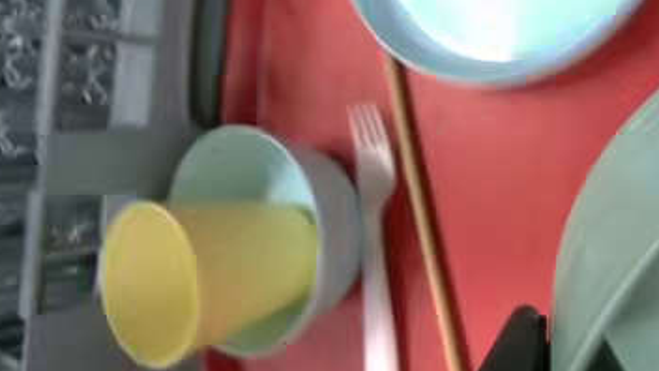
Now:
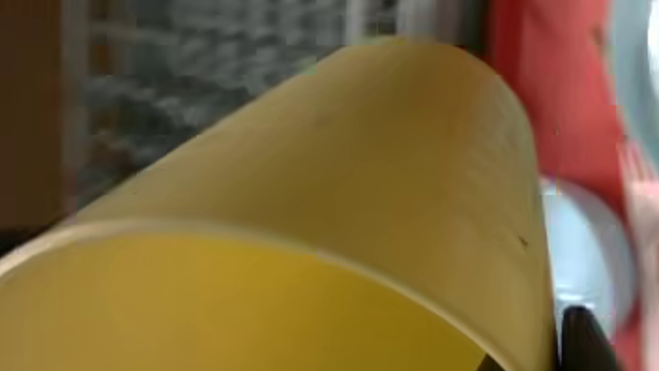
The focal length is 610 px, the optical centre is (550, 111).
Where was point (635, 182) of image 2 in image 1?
[366, 147]
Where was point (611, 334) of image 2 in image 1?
[325, 292]
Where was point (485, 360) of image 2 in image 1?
on the gripper
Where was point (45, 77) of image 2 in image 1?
out of view
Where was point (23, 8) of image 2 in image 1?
out of view
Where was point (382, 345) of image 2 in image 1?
out of view
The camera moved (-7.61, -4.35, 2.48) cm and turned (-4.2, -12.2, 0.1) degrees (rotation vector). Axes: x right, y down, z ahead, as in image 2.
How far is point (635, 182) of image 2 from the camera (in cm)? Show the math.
In image 1: (366, 147)
Lens distortion: small
Corrected for the turn = (366, 147) rotated by (4.2, 12.2, -0.1) degrees = (501, 102)
Shift in x = 501 - 635 = -134 px
Pixels from centre = 501 - 550 = -49 px
Depth = (focal length × move right - pixels from centre × move ahead) / shift = (610 × (-7.61) - (-49) × 2.48) / (-134) = (-4642.1 - (-121.52)) / (-134) = -4520.58 / (-134) = 33.7 cm
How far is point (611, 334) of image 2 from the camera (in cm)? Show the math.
In image 1: (325, 292)
Lens distortion: small
Corrected for the turn = (325, 292) rotated by (4.2, 12.2, -0.1) degrees = (467, 236)
Shift in x = 467 - 611 = -144 px
Pixels from centre = 467 - 550 = -83 px
Depth = (focal length × move right - pixels from centre × move ahead) / shift = (610 × (-7.61) - (-83) × 2.48) / (-144) = (-4642.1 - (-205.84)) / (-144) = -4436.26 / (-144) = 30.8 cm
